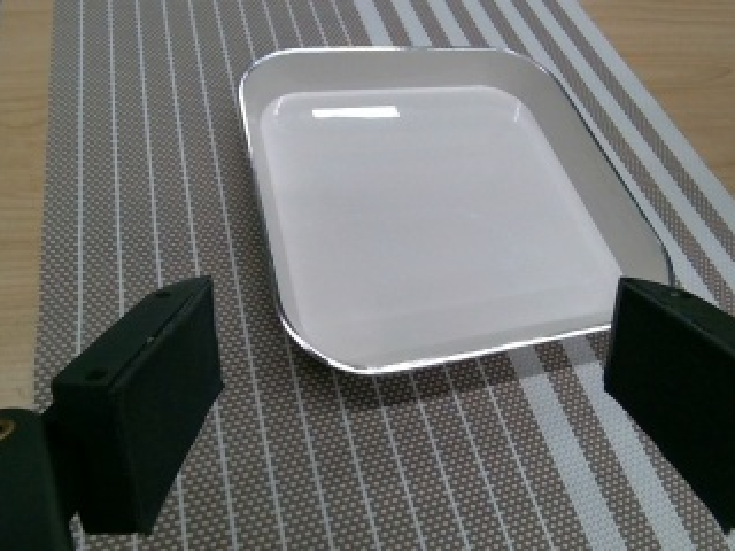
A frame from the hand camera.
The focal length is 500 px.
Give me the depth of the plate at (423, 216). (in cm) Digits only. 20.5
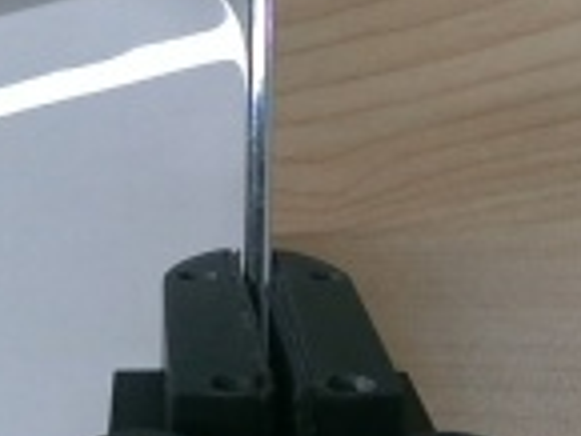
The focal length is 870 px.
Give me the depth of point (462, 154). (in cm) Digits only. 17.2
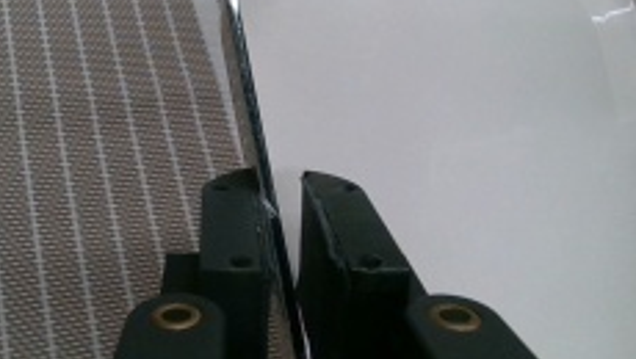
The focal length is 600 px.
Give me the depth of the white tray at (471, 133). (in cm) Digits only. 17.3
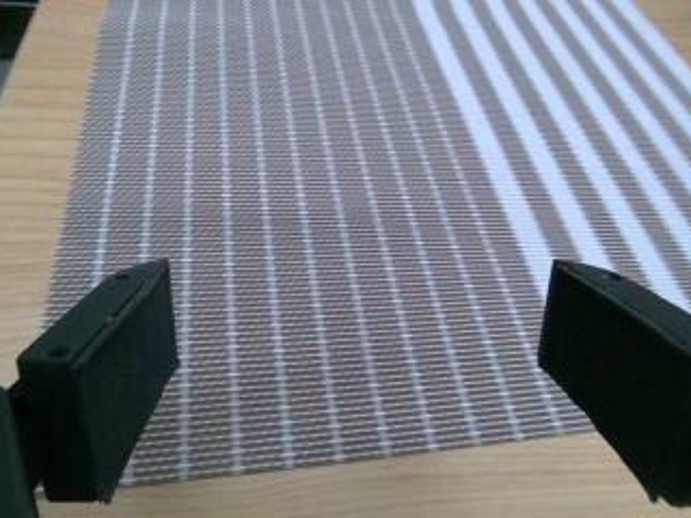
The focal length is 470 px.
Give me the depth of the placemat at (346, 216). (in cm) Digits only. 16.4
